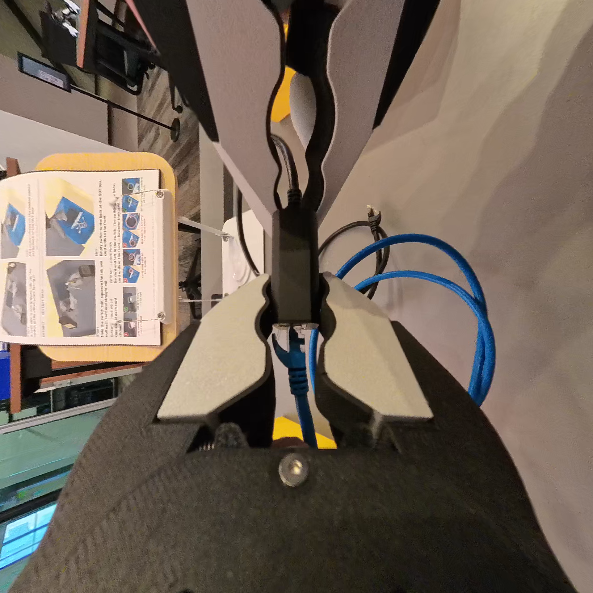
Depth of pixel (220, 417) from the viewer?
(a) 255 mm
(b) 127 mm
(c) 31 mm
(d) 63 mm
d
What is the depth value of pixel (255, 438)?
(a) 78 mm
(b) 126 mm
a
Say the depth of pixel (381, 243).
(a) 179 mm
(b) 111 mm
a
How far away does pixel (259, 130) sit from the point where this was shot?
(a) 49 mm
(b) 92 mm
b
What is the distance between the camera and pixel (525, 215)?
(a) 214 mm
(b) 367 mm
a
